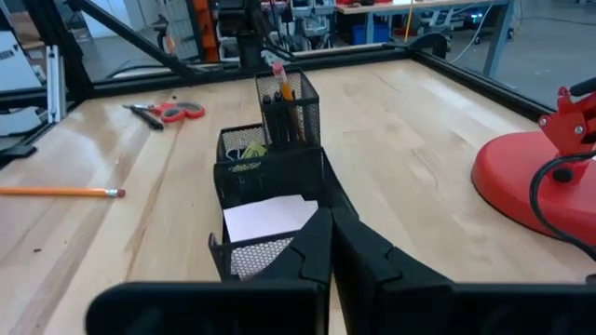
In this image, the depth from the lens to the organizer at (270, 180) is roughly 286 mm.
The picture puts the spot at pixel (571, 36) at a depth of 3445 mm.
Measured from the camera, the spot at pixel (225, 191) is 286 mm away.
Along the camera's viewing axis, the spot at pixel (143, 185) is 344 mm out.
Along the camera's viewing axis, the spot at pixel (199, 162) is 377 mm out.
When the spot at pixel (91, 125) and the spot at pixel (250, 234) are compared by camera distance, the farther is the spot at pixel (91, 125).
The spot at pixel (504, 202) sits 259 mm from the camera.
